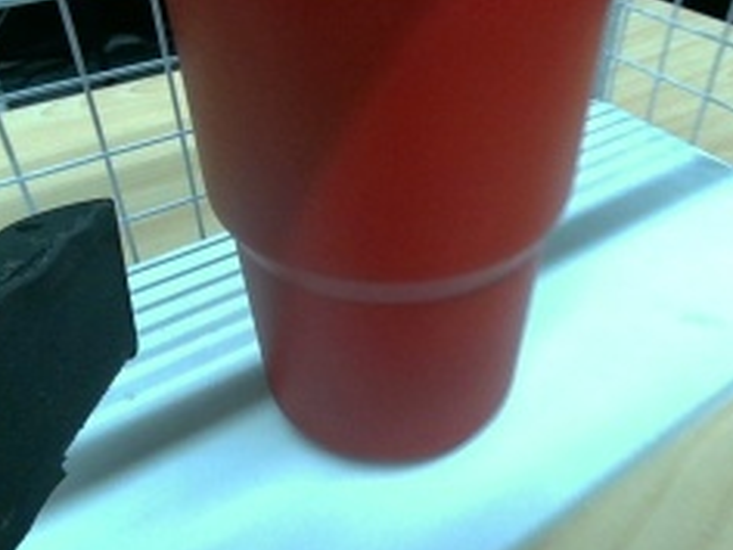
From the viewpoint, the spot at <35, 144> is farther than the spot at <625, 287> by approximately 4 inches.
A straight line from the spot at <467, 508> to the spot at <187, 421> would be 3 inches long.
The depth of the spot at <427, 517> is 7 inches.
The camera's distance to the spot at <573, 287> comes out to 9 inches.
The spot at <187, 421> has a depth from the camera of 8 inches.
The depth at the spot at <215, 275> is 9 inches.
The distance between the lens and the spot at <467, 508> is 7 inches.
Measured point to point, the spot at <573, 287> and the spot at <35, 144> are 11 inches apart.
